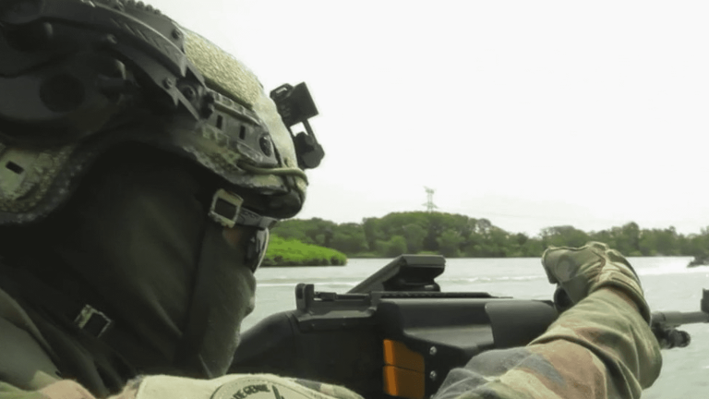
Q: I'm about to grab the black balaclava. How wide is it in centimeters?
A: 20.0
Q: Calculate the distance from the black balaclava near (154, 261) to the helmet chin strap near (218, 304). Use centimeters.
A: 7.0
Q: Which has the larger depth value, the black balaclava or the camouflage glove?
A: camouflage glove
